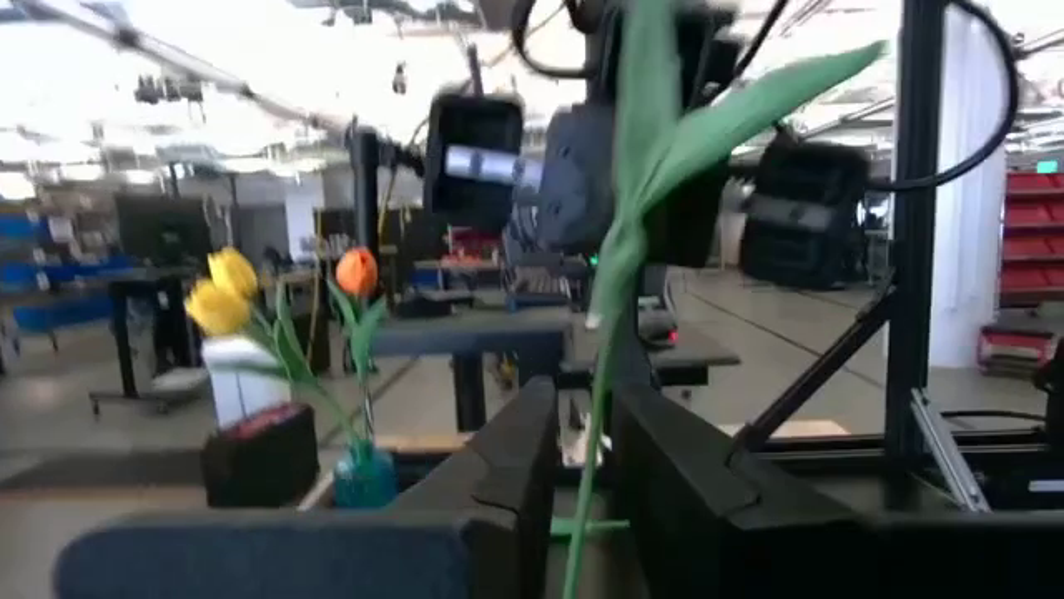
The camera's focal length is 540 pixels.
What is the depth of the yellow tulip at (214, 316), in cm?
44.4
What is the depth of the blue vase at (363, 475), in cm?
54.0
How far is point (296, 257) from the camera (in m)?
5.20
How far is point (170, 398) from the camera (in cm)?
366.1
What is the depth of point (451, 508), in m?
0.06
